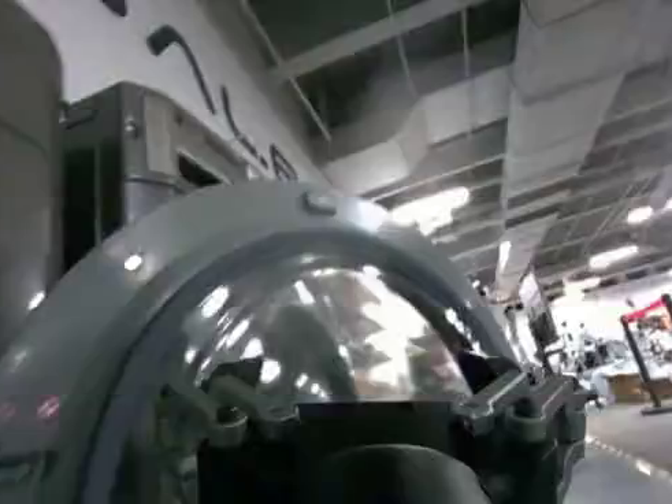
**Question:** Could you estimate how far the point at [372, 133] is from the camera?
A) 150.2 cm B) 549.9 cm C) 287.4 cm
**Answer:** B) 549.9 cm

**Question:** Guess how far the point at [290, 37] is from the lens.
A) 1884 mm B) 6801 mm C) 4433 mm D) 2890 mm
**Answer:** C) 4433 mm

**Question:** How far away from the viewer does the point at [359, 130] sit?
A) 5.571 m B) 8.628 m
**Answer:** A) 5.571 m

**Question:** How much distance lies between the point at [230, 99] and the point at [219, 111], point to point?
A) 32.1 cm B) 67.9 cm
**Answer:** A) 32.1 cm

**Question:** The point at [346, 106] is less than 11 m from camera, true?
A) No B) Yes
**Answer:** B) Yes

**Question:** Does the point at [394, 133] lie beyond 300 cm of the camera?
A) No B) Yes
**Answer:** B) Yes

